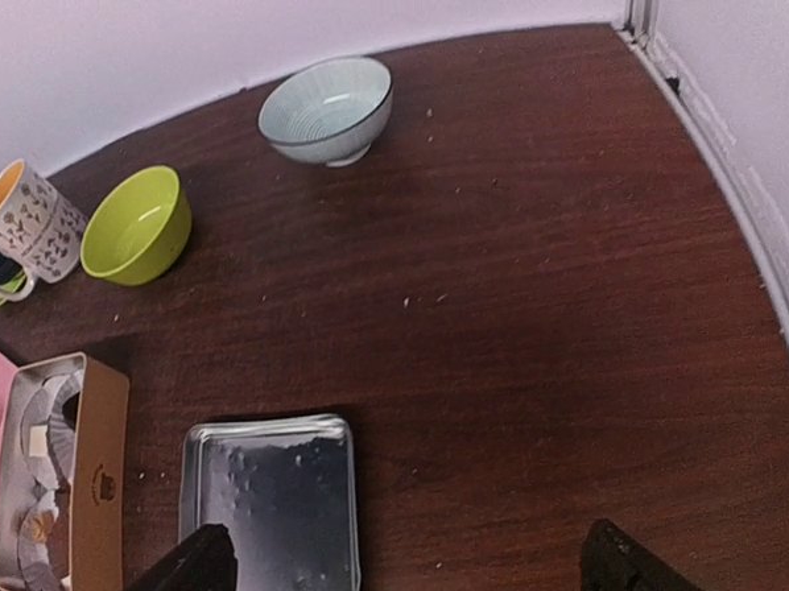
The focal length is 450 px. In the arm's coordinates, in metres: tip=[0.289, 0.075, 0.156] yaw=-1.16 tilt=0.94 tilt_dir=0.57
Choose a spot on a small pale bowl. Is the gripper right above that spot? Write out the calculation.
Small pale bowl: at (326, 115)
Going straight down, the gripper lands at: (466, 546)
Error right in the picture ~ -0.087 m
Error up in the picture ~ 0.329 m
Picture right, in the arm's axes = (cos(yaw), sin(yaw)) = (cos(-1.16), sin(-1.16)) = (0.399, -0.917)
Picture up, in the arm's axes = (-sin(yaw), cos(yaw)) = (0.917, 0.399)
Move = error right * picture right + error up * picture up = -0.087 * (0.399, -0.917) + 0.329 * (0.917, 0.399) = (0.267, 0.211) m
New position = tip + move = (0.289, 0.075) + (0.267, 0.211) = (0.556, 0.286) m
Distance to move = sqrt(0.267**2 + 0.211**2) = 0.340 m
Lined up (within 0.02 m)? 0.340 >= 0.02, so no
